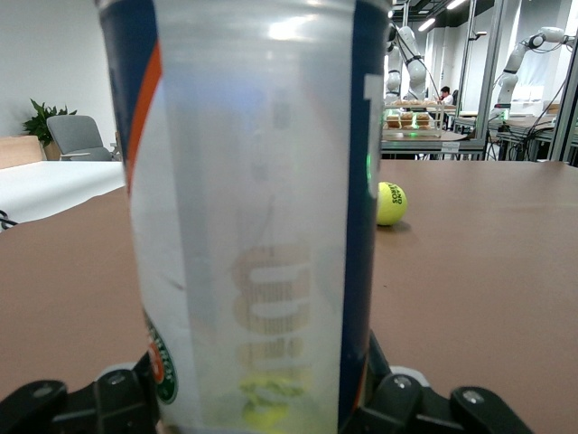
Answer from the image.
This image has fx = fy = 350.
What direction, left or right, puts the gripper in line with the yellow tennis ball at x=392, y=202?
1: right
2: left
1
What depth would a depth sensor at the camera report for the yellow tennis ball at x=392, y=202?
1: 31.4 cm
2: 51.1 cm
2
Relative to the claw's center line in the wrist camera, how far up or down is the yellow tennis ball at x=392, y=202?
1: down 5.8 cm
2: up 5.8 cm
2
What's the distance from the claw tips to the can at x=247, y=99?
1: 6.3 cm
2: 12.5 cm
2
